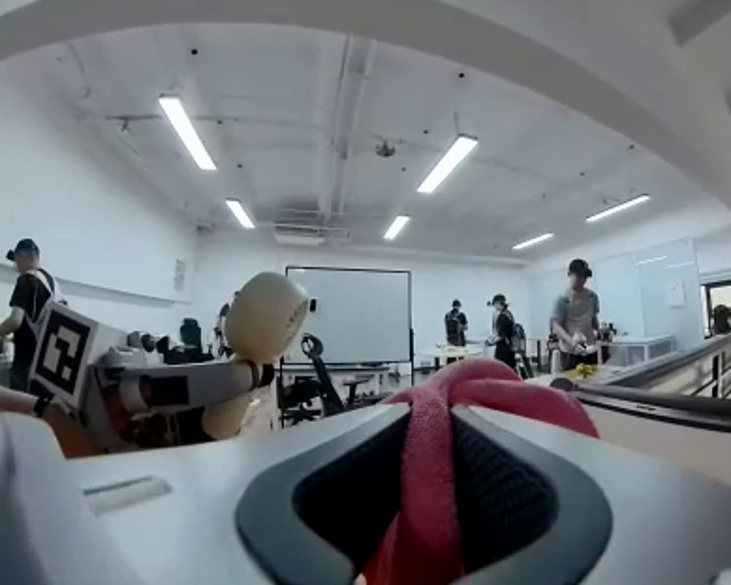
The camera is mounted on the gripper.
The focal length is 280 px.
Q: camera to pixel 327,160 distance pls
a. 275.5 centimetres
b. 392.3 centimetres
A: b.
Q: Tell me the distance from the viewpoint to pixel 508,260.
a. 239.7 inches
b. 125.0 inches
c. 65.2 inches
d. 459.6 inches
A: a.
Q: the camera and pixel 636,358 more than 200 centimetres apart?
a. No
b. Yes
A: b.
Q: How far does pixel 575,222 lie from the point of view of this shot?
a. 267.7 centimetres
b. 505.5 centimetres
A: b.
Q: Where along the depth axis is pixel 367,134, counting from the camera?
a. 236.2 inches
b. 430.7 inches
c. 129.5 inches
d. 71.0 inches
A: c.
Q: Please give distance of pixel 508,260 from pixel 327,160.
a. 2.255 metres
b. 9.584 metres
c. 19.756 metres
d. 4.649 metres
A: d.
